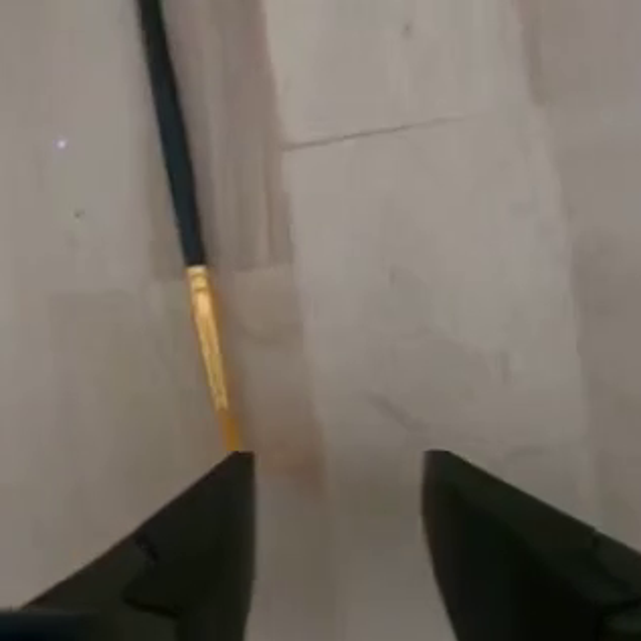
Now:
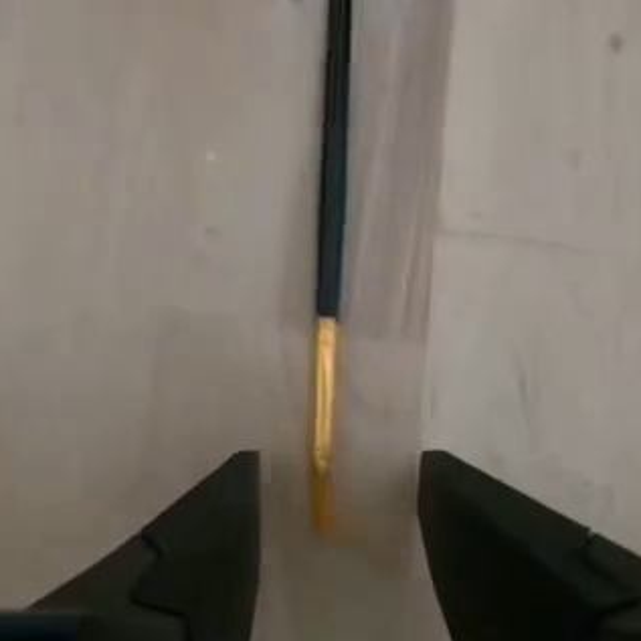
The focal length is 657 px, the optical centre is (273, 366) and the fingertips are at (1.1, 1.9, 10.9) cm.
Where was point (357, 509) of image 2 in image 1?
[265, 433]
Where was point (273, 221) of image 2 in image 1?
[129, 187]
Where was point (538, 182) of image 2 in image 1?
[373, 67]
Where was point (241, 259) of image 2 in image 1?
[109, 232]
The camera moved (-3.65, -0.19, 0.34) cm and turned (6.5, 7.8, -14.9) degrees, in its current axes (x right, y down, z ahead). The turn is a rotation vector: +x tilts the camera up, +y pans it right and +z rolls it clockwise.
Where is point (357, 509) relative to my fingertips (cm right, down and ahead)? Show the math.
Match in image 1: (265, 433)
Lens distortion: small
Corrected for the turn = (265, 433) rotated by (-6.5, -7.8, 14.9) degrees = (147, 494)
Disparity in x = 147 - 357 = -210 px
Pixels from centre = 147 - 273 = -126 px
Depth = (focal length * move right - pixels from centre * move ahead) / disparity = (657 * (-3.65) - (-126) * 0.34) / (-210) = (-2398.05 - (-42.84)) / (-210) = -2355.21 / (-210) = 11.2 cm
Right of the camera = (x - centre x) * depth / focal length = (357 - 273) * 11.2 / 657 = 1.4 cm
Down from the camera = (y - centre y) * depth / focal length = (509 - 366) * 11.2 / 657 = 2.4 cm
From the fingertips = (right, down, depth) - fingertips = (1.4, 2.4, 11.2) - (1.1, 1.9, 10.9) = (0.3, 0.5, 0.3) cm
Would closing now pinch that exact spot? yes
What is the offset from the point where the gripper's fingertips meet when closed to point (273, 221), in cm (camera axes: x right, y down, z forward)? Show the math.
Match in image 1: (129, 187)
Lens distortion: small
Corrected for the turn = (129, 187) rotated by (-6.5, -7.8, 14.9) degrees = (81, 217)
Disparity in x = 81 - 273 = -192 px
Pixels from centre = 81 - 273 = -192 px
Depth = (focal length * move right - pixels from centre * move ahead) / disparity = (657 * (-3.65) - (-192) * 0.34) / (-192) = (-2398.05 - (-65.28)) / (-192) = -2332.77 / (-192) = 12.1 cm
Right of the camera = (x - centre x) * depth / focal length = (273 - 273) * 12.1 / 657 = 0.0 cm
Down from the camera = (y - centre y) * depth / focal length = (221 - 366) * 12.1 / 657 = -2.7 cm
From the fingertips = (right, down, depth) - fingertips = (0.0, -2.7, 12.1) - (1.1, 1.9, 10.9) = (-1.1, -4.6, 1.2) cm
Would closing now pinch that exact spot? no
